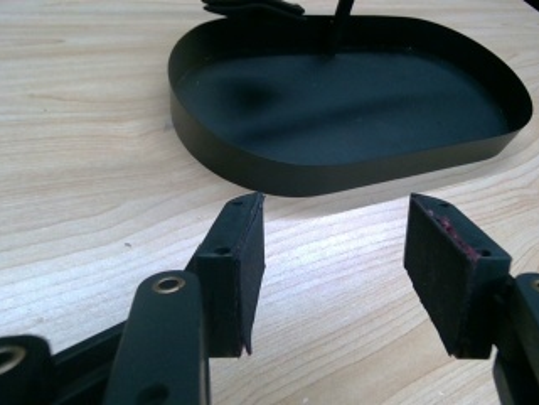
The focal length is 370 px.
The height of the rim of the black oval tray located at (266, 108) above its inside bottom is 1.1 inches.
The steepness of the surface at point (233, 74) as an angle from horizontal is 1°.
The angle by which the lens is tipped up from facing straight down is 37°.
